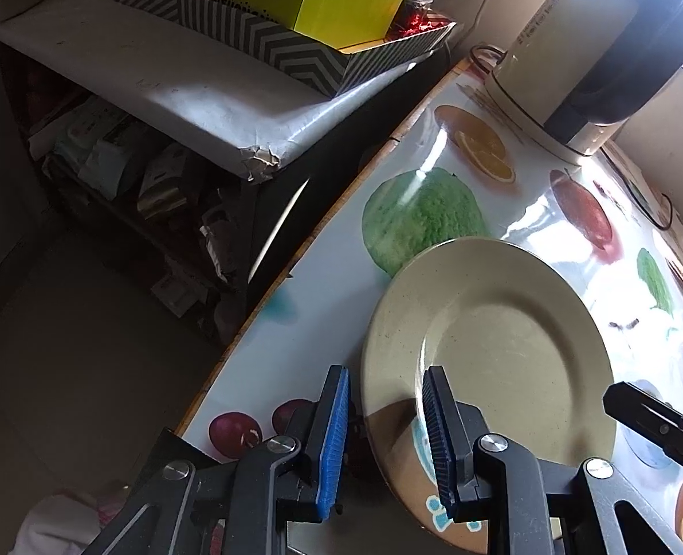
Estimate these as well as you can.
Q: Pixel column 347, row 121 is how far from the camera?
A: From the lens, pixel column 347, row 121 is about 24.7 cm away.
Q: Which is at less depth: pixel column 551, row 331 or pixel column 643, row 362?
A: In this photo, of pixel column 551, row 331 and pixel column 643, row 362, the one closer to the camera is pixel column 551, row 331.
Q: Which is farther out, pixel column 422, row 204 or pixel column 390, row 477?
A: Seen from the camera, of pixel column 422, row 204 and pixel column 390, row 477 the further one is pixel column 422, row 204.
Q: camera to pixel column 273, row 322 distance pls
A: Pixel column 273, row 322 appears at a camera distance of 13.6 cm.
Q: From where this photo was taken, how far away is pixel column 348, row 543?
A: In this image, the depth of pixel column 348, row 543 is roughly 10.3 cm.
